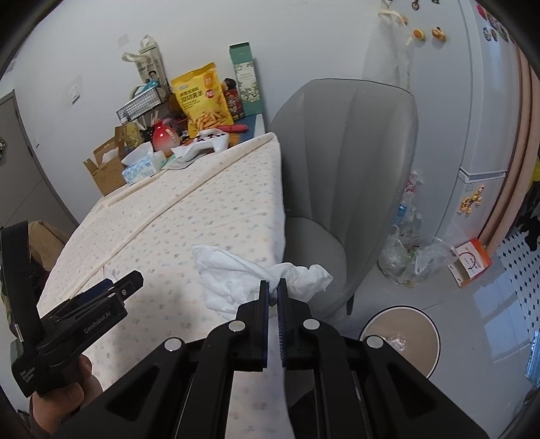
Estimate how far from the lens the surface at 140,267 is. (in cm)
Estimated at 29.7 centimetres.
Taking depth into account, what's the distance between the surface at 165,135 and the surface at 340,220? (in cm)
66.3 centimetres or so.
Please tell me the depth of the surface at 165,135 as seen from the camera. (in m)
It's about 0.624 metres away.
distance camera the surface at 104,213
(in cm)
The depth is 48.4 centimetres.
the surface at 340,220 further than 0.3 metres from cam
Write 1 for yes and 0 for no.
1
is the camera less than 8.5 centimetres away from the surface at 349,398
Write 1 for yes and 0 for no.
1
